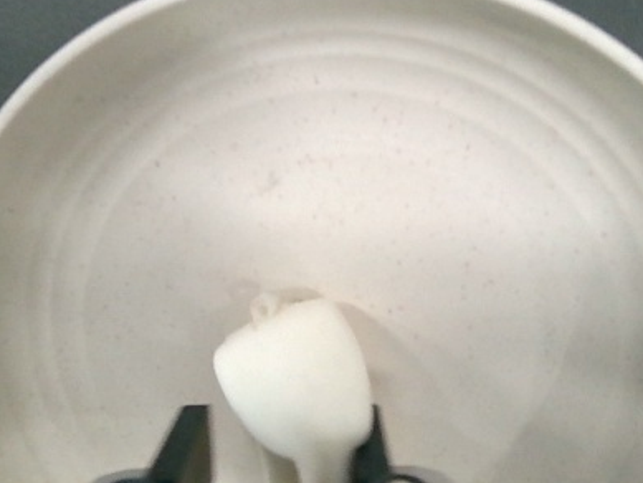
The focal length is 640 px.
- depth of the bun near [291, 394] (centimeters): 14.4
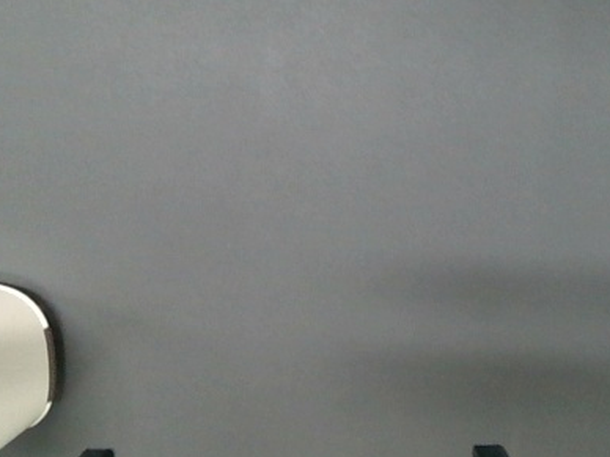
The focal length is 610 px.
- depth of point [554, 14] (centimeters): 43.8
